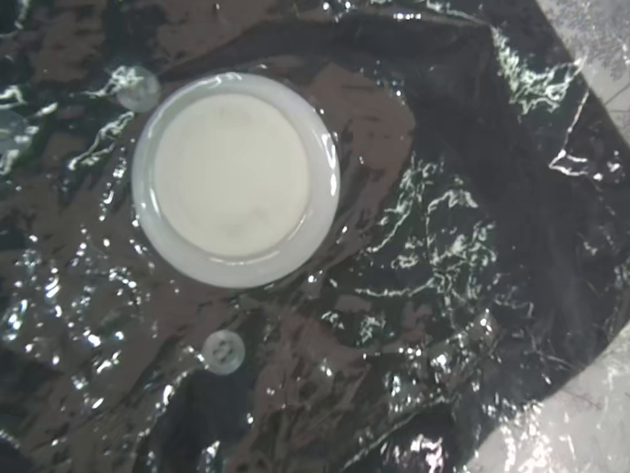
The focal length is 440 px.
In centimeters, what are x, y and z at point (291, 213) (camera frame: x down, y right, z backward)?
(-0.6, -0.6, -13.8)

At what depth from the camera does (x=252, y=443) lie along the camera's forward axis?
0.137 m

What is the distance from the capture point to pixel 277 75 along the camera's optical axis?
0.458 feet

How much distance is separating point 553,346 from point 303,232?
9.3cm

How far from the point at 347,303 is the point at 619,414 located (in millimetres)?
106

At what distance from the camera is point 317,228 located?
0.139 meters

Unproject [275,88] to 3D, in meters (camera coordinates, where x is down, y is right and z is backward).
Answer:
(-0.042, -0.011, -0.139)

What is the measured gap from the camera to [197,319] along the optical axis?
0.446ft

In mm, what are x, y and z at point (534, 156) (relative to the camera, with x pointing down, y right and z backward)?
(-26, 77, -146)

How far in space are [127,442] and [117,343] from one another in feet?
0.090

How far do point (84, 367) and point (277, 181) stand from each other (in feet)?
0.237

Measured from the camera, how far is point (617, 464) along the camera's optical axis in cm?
14.0

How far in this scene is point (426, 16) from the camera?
146mm

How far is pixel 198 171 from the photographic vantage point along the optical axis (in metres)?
0.135

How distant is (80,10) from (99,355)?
89mm

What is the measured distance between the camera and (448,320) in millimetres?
140

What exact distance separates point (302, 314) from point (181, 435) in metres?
0.048

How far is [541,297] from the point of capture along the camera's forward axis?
14.3 cm
